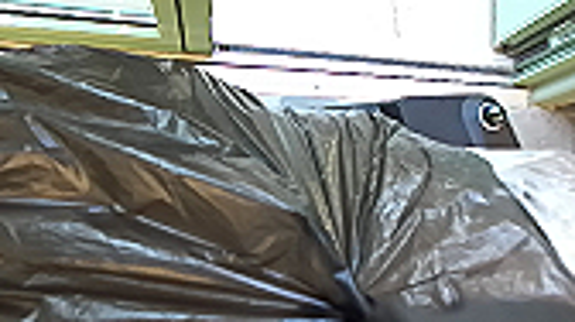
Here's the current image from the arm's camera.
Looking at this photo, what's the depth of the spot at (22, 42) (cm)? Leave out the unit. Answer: 68.7
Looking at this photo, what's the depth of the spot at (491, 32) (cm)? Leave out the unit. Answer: 101.3
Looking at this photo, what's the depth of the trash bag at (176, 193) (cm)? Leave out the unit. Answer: 12.7
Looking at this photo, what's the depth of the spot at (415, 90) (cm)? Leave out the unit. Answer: 91.1
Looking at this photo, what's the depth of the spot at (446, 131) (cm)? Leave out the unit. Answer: 58.5
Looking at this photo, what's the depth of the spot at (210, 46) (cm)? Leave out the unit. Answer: 78.0
